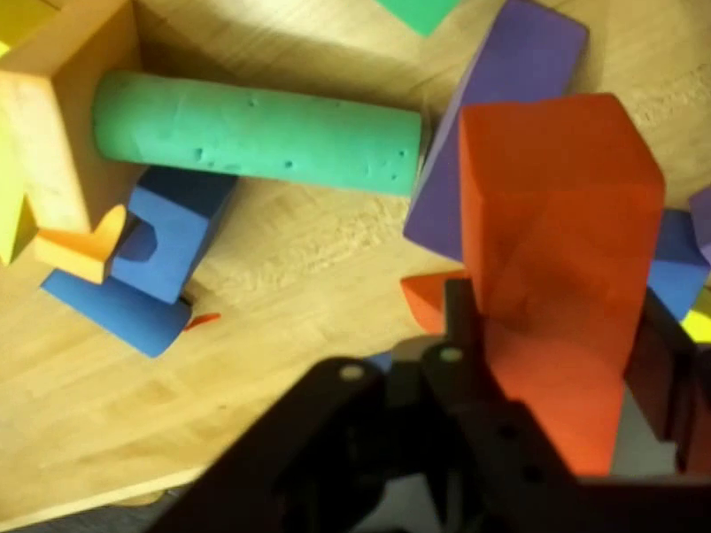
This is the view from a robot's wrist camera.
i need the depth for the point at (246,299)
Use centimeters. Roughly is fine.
Roughly 41 centimeters
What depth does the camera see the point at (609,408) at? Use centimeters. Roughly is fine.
Roughly 16 centimeters
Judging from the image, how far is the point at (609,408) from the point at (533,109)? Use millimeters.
Roughly 77 millimeters
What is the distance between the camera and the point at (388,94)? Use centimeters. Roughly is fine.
Roughly 29 centimeters
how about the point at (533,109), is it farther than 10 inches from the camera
No
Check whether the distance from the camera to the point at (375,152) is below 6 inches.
No
